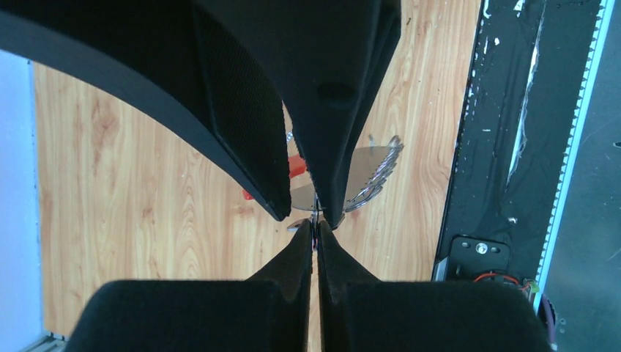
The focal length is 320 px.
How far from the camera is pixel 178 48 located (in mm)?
66

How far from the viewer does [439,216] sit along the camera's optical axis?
16.47 inches

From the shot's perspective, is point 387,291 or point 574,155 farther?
point 574,155

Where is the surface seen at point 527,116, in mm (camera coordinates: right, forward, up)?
(254, 375, 75)

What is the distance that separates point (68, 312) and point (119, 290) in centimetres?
78.2

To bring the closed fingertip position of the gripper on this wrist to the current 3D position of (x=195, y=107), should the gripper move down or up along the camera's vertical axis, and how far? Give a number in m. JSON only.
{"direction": "up", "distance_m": 0.035}

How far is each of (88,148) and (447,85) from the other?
0.58 metres

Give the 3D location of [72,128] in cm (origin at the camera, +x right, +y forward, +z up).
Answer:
(-42.5, 54.6, 8.8)

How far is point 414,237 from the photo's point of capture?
0.43 meters

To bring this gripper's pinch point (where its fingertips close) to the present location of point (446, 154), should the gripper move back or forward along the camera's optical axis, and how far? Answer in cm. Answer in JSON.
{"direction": "forward", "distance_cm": 25.6}

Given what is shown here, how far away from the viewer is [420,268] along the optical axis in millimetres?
434

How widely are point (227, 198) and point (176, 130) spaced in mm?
424

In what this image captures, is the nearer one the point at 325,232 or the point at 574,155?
the point at 325,232

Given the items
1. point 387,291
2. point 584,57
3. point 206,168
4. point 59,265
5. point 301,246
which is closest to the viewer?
point 387,291

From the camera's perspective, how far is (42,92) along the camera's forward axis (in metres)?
0.55

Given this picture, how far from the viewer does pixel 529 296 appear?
387 millimetres

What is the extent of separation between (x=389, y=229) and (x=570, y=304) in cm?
23.9

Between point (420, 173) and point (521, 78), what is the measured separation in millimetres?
161

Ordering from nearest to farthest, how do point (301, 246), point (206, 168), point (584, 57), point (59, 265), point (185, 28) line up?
point (185, 28) < point (301, 246) < point (584, 57) < point (206, 168) < point (59, 265)

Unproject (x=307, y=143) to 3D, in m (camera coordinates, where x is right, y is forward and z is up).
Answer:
(-0.002, 0.080, 0.009)

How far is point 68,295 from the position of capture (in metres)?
0.60

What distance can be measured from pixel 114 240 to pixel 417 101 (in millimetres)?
552

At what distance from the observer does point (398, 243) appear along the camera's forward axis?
0.44 m

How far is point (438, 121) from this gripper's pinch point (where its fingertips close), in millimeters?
311

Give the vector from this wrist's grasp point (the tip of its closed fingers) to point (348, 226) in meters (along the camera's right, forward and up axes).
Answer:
(0.047, 0.301, -0.048)

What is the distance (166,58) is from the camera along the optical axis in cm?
6.4

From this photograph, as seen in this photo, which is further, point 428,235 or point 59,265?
point 59,265
